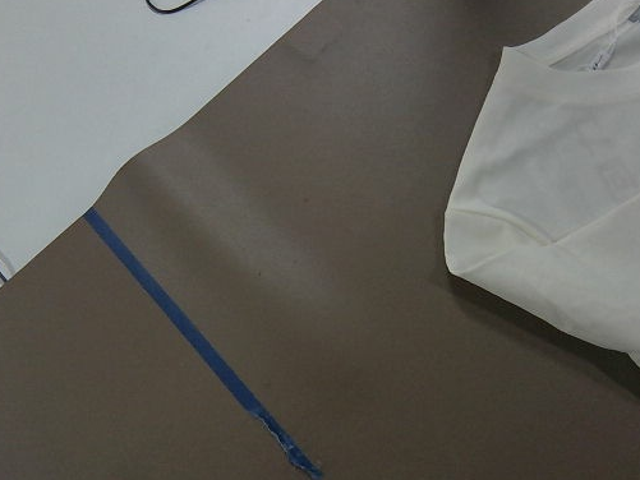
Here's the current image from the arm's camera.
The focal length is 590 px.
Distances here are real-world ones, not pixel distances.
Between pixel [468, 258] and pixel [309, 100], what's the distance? 16.7 centimetres
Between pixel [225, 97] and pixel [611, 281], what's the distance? 30.0 centimetres
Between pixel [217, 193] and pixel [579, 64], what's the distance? 27.1 centimetres
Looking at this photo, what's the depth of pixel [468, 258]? 38.6 centimetres
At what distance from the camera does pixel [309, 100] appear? 44.6 centimetres
